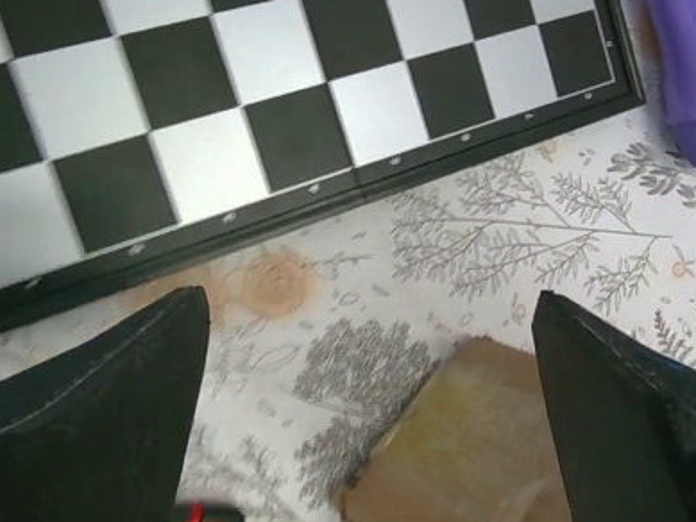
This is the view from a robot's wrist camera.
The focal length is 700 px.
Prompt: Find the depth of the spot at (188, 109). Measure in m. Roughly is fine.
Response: 0.26

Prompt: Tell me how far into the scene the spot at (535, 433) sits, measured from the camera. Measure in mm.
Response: 244

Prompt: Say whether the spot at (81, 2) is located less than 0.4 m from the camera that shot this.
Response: Yes.

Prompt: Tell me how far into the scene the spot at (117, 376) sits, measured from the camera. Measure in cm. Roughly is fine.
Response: 10

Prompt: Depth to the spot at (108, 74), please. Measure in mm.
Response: 248

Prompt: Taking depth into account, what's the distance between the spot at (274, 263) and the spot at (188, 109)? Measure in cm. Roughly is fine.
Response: 7

